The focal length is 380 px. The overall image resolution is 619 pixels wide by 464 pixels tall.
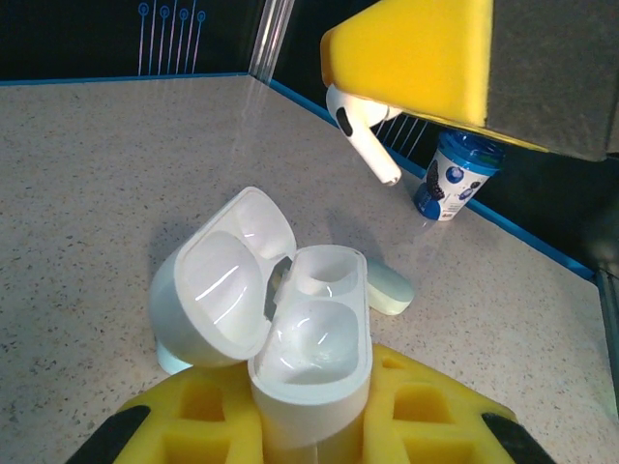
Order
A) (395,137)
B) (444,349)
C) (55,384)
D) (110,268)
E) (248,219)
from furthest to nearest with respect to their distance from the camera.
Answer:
(395,137) > (444,349) > (110,268) > (55,384) > (248,219)

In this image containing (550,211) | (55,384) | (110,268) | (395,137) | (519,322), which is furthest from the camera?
(395,137)

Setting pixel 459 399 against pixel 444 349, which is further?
pixel 444 349

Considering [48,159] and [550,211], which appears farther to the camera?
[550,211]

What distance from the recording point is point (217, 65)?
2.345 feet

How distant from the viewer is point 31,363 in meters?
0.212

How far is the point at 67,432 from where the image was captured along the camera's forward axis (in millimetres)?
193

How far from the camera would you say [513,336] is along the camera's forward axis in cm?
38.4

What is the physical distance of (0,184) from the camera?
30.7 cm

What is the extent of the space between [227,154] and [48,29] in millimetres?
266

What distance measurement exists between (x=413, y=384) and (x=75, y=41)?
0.602 metres

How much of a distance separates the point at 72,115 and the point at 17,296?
262 mm

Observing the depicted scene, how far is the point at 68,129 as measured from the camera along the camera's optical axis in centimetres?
39.8

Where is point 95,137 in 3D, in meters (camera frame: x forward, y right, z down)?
(0.403, -0.231, -0.101)

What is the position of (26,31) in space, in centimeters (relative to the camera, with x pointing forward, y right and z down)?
(44.2, -33.5, -23.7)

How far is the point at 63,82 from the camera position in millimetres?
482

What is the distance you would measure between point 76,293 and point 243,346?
0.807 ft

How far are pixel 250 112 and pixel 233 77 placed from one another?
0.497ft

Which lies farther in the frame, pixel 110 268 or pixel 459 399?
pixel 110 268

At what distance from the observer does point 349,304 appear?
0.258ft

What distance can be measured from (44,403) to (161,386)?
0.187 metres

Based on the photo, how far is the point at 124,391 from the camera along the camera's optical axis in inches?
8.60

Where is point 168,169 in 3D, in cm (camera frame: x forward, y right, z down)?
(40.5, -15.2, -6.7)
